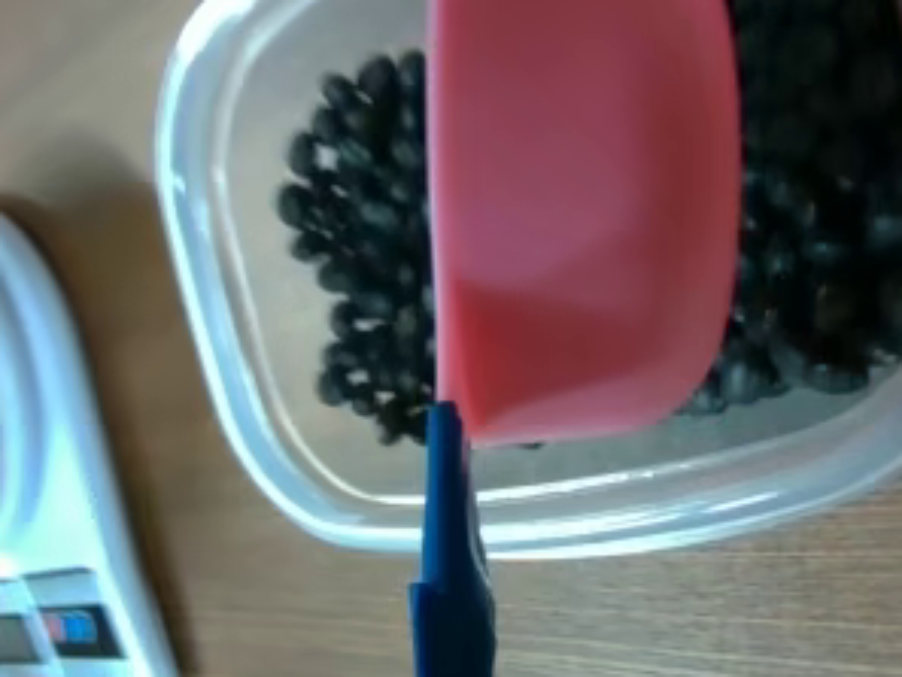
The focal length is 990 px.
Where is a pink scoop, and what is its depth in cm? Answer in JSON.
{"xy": [584, 116], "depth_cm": 12.7}
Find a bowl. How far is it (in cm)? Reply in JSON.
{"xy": [678, 484], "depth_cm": 15.3}
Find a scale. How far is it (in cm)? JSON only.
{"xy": [44, 584], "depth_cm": 40.0}
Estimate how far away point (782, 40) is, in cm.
15.5
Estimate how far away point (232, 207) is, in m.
0.215
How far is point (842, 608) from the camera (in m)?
0.212
